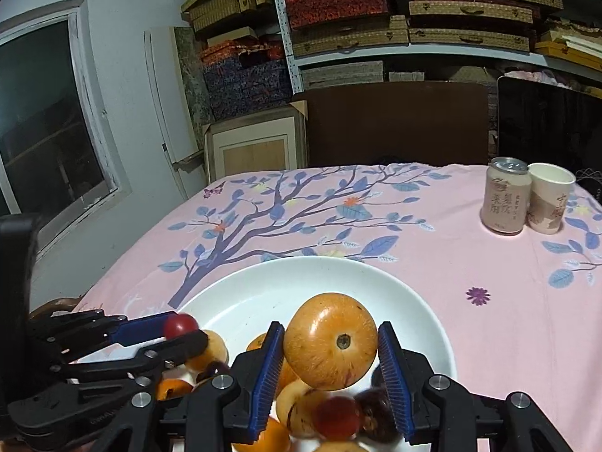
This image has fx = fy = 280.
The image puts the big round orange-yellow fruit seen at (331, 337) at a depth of 11.1cm.
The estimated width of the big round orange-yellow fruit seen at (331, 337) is 4.2cm.
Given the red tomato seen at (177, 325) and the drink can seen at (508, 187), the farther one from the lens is the drink can.
